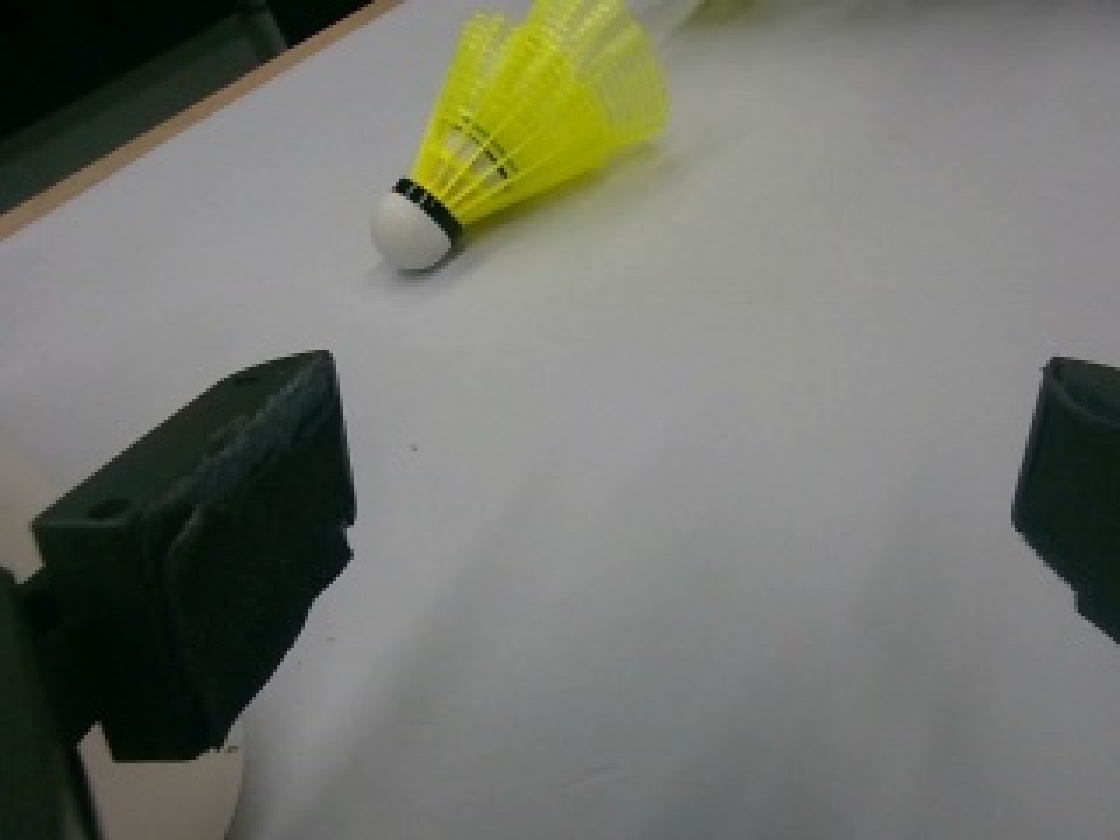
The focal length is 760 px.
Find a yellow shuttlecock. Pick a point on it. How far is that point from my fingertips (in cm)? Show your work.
Where the fingertips would meet: at (698, 464), depth ≈ 11.2 cm
Yellow shuttlecock: at (551, 99), depth ≈ 24.7 cm
Forward = object depth - fingertip depth = 24.7 - 11.2 = 13.5 cm
Right of the fingertips ≈ -3.5 cm
Down from the fingertips ≈ -11.1 cm
Total distance = √(forward² + right² + down²) = √(13.5² + (-3.5)² + (-11.1)²) = 17.8 cm
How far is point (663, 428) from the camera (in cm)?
18.7
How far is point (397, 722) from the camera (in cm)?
14.6
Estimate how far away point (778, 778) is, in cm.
12.6
